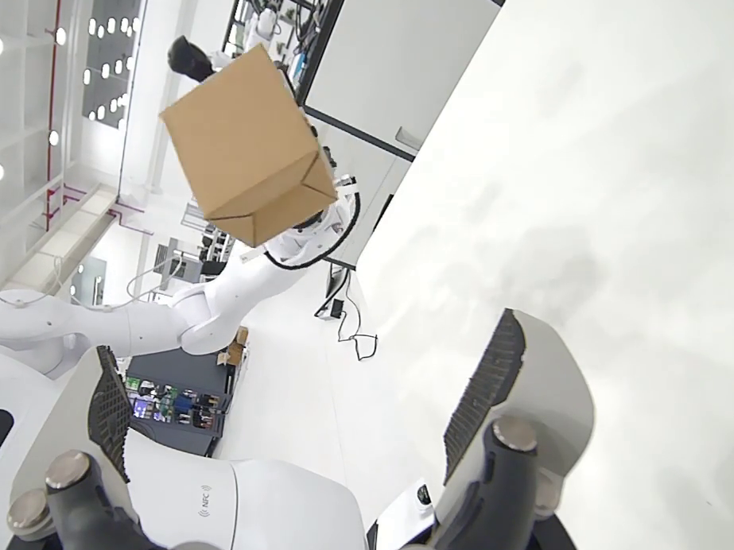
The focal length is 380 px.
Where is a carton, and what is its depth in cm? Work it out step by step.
Location: (248, 148)
Edges: (208, 78), (288, 228)
Apparent size = √((288 − 208)² + (228 − 78)²) = 170 px
Physical size ≈ 11.2 cm
Depth = focal length × physical size ÷ apparent size = 380 × 11.2 ÷ 170 = 25.0 cm
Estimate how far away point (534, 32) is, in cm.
49.1
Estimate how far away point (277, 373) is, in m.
3.512
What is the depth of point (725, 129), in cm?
25.6
